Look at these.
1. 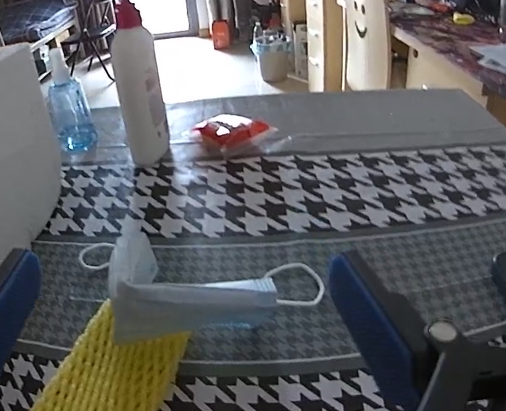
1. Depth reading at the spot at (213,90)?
It's 245.5 cm away.
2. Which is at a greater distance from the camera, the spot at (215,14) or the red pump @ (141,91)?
The spot at (215,14) is farther.
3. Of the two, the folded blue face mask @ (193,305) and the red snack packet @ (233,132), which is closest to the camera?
It's the folded blue face mask.
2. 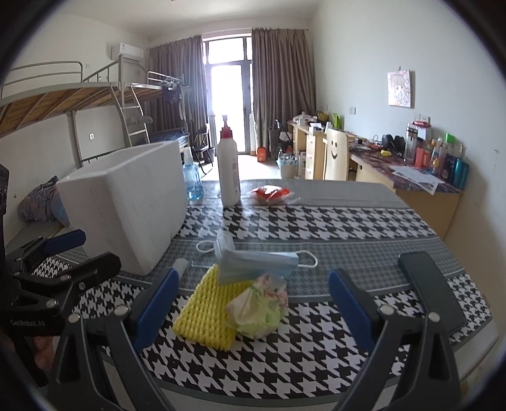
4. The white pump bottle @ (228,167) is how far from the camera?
Somewhere near 37.3 cm.
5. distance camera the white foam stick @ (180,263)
It's 25.2 cm away.
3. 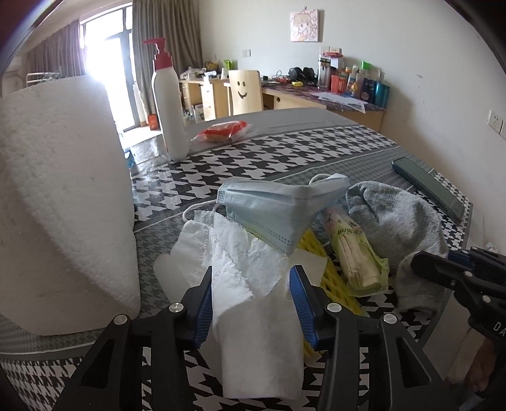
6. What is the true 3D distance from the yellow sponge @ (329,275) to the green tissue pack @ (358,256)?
approx 2.6 cm
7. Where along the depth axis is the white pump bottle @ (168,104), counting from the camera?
The depth is 20.9 cm.
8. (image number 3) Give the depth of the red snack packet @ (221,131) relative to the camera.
Close to 29.8 cm.
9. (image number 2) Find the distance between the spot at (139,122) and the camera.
Looks like 167.1 cm.
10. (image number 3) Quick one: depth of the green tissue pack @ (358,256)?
I'd say 11.5 cm.
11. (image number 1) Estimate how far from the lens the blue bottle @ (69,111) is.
39.2 cm.
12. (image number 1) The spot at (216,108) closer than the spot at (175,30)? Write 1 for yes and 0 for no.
1
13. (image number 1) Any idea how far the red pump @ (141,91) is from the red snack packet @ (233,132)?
I get 10.5 cm.
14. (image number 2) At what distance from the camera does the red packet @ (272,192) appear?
41.4 cm from the camera.
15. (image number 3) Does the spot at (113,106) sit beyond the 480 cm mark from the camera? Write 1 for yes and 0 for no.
0
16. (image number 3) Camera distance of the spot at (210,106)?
It's roughly 155.3 cm from the lens.
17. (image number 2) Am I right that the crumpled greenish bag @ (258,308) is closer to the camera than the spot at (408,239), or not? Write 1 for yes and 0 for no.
1
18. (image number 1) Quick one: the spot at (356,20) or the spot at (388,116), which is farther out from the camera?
The spot at (356,20), I'd say.
